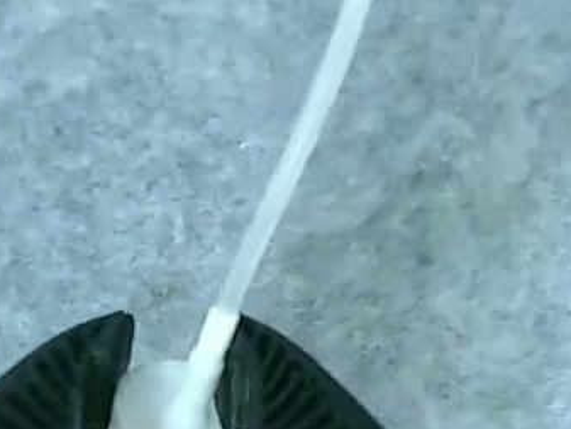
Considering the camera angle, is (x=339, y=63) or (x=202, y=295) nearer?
(x=339, y=63)

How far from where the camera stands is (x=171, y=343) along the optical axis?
6.31 inches

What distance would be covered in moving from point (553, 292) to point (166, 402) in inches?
3.76

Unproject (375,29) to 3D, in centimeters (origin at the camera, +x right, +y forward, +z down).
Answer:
(1.5, 13.3, -3.2)

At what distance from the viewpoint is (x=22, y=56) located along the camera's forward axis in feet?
0.41

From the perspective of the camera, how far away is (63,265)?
146mm

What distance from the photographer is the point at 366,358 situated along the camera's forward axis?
172mm

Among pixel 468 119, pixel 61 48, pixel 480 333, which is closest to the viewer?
pixel 61 48

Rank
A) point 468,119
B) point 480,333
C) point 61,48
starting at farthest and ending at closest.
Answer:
point 480,333 > point 468,119 > point 61,48

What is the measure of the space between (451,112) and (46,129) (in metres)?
0.07

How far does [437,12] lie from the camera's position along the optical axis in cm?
13.3

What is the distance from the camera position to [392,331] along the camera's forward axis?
0.556 ft

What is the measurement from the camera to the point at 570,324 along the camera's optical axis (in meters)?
0.18

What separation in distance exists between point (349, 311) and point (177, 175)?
1.95 inches

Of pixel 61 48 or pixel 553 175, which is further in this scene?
pixel 553 175

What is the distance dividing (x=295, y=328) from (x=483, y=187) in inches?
1.89

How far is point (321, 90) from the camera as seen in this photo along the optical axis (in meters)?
0.14

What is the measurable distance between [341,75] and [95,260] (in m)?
0.06

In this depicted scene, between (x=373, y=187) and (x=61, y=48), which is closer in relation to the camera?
(x=61, y=48)

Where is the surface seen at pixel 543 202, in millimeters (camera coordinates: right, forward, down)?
(51, 158, -2)

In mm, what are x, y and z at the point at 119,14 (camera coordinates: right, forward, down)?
(-27, 123, -33)

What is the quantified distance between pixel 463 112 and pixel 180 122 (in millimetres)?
52

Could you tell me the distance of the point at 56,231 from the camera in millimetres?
142
